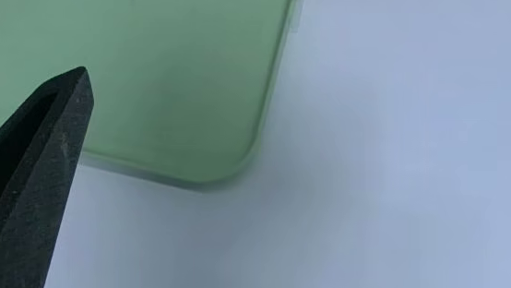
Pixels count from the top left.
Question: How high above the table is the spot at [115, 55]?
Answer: 0.0 inches

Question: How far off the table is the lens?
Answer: 13.7 inches

